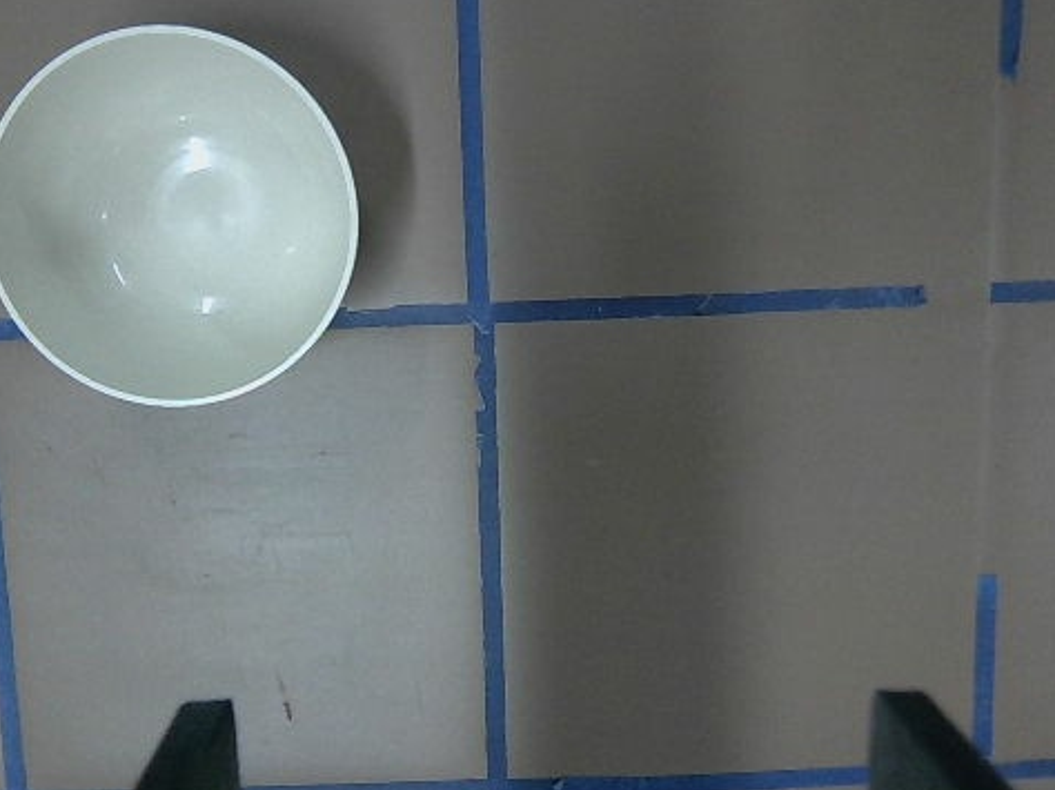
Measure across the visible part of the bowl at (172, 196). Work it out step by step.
Actual size ≈ 15.3 cm
Edge pixels: (169, 25), (169, 406)
Size in the image = 406 - 25 = 381 px
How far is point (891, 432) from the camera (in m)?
0.49
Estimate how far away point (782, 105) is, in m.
0.47
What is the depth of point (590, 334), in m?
0.49
